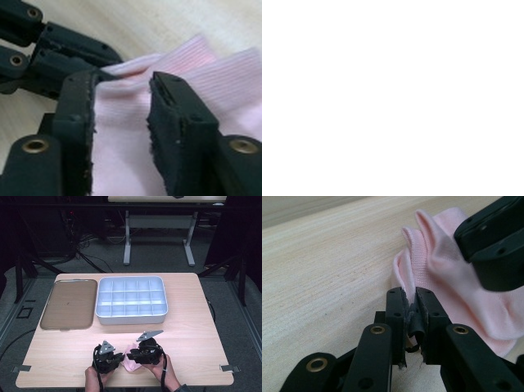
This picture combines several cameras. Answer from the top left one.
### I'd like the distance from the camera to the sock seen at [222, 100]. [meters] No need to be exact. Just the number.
0.12

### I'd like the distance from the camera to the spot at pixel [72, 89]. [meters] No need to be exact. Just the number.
0.09

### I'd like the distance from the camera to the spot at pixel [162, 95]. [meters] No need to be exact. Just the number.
0.09

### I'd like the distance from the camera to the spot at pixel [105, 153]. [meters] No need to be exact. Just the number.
0.13

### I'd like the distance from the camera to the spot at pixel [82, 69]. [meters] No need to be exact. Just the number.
0.13

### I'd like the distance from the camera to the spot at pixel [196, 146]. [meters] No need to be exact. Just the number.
0.07

